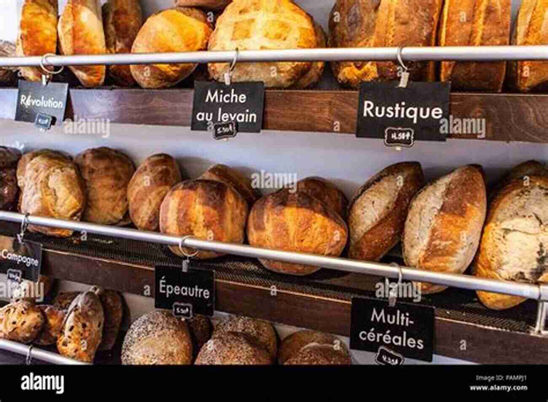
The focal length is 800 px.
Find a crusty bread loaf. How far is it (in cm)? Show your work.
Pixel: (445, 224)
Opposite edges: (421, 290), (471, 165)
Apparent size = sqrt((471 - 421)**2 + (290 - 165)**2) = 135 px
True size ~ 23.1 cm
Distance = focal length * true size / apparent size = 800 * 23.1 / 135 = 136.9 cm
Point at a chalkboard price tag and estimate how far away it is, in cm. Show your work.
Pixel: (403, 111)
Opposite edges: (358, 113), (448, 111)
Apparent size = sqrt((448 - 358)**2 + (113 - 111)**2) = 90 px
True size ~ 14.5 cm
Distance = focal length * true size / apparent size = 800 * 14.5 / 90 = 128.9 cm
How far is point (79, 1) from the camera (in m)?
1.611
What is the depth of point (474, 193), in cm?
137.4
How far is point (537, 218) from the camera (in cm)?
133.9
